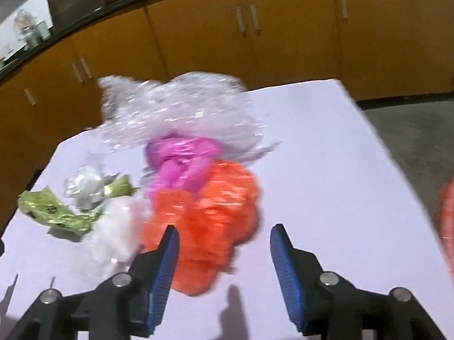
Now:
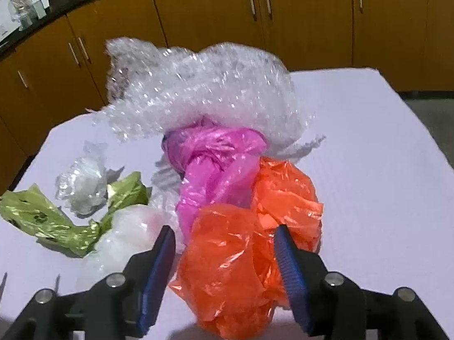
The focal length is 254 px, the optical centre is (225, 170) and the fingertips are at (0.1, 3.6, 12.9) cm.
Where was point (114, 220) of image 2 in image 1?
[106, 206]
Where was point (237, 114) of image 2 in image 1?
[196, 127]
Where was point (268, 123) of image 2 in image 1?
[224, 133]
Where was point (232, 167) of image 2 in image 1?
[190, 166]
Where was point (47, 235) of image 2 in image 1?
[57, 221]
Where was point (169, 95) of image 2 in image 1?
[145, 115]
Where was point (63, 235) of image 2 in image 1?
[69, 222]
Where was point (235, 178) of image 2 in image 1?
[190, 174]
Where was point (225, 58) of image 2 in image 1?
[189, 85]
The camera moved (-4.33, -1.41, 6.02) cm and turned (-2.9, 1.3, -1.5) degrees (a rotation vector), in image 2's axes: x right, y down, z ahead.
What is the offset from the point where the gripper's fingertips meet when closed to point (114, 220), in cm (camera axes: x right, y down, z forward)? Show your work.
Match in image 1: (106, 206)
Lens distortion: noticeable, but triangulation still works here
With the camera's turn undone = (106, 206) rotated by (2.9, -1.3, 1.5) degrees = (99, 190)
Parallax in y = 190 - 220 = -30 px
Pixels from centre = 190 - 170 = 20 px
Depth = (focal length * move down - pixels from centre * move ahead) / parallax = (254 * (-1.41) - 20 * 6.02) / (-30) = (-358.14 - 120.4) / (-30) = -478.54 / (-30) = 16.0 cm
Right of the camera ~ -7.6 cm
Down from the camera ~ 3.4 cm
Offset = (right, down, depth) - fingertips = (-7.6, 3.4, 16.0) - (0.1, 3.6, 12.9) = (-7.7, -0.2, 3.1) cm
Would the fingertips close on that exact spot? no
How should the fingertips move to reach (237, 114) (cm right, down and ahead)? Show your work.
Match in image 1: (196, 127)
Lens distortion: small
With the camera's turn undone = (196, 127) rotated by (2.9, -1.3, 1.5) degrees = (191, 113)
Parallax in x = 191 - 237 = -46 px
Pixels from centre = 191 - 225 = -34 px
Depth = (focal length * move right - pixels from centre * move ahead) / parallax = (254 * (-4.33) - (-34) * 6.02) / (-46) = (-1099.82 - (-204.68)) / (-46) = -895.14 / (-46) = 19.5 cm
Right of the camera = (x - centre x) * depth / focal length = (237 - 225) * 19.5 / 254 = 0.9 cm
Down from the camera = (y - centre y) * depth / focal length = (114 - 170) * 19.5 / 254 = -4.3 cm
Offset = (right, down, depth) - fingertips = (0.9, -4.3, 19.5) - (0.1, 3.6, 12.9) = (0.8, -7.9, 6.6) cm
Would the fingertips close on that exact spot? no
